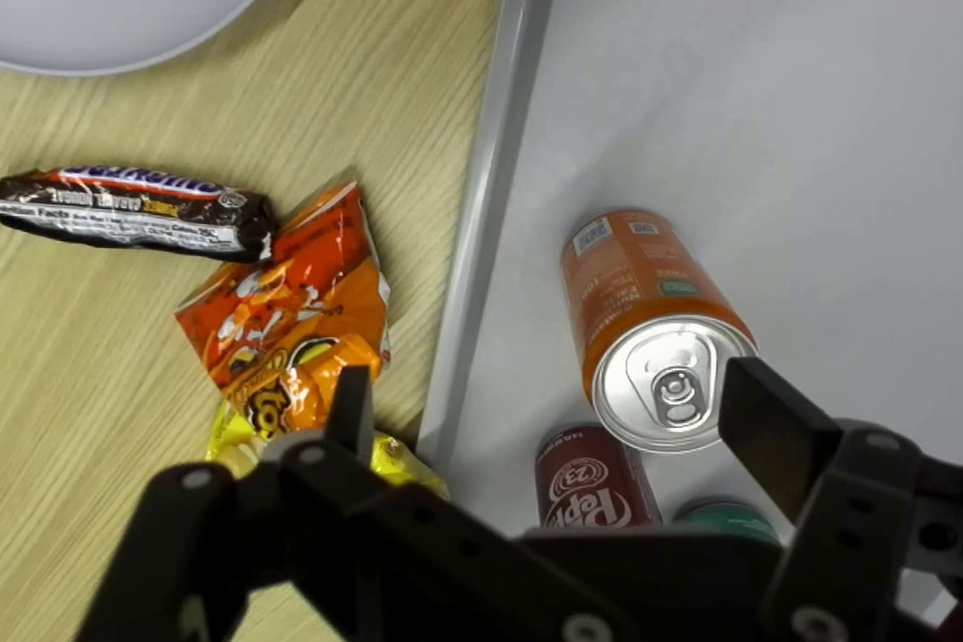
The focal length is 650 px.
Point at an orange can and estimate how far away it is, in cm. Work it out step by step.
Pixel: (658, 326)
Edge pixels: (583, 382), (714, 285)
Apparent span = sqrt((714 - 583)**2 + (382 - 285)**2) = 163 px
True span ~ 5.4 cm
Depth = focal length * true span / apparent span = 650 * 5.4 / 163 = 21.5 cm
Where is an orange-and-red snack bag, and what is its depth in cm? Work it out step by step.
Pixel: (282, 319)
Edge pixels: (218, 385), (378, 270)
Apparent span = sqrt((378 - 218)**2 + (385 - 270)**2) = 197 px
True span ~ 8.7 cm
Depth = focal length * true span / apparent span = 650 * 8.7 / 197 = 28.7 cm
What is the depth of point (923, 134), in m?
0.27
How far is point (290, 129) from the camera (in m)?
0.29
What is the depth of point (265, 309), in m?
0.29
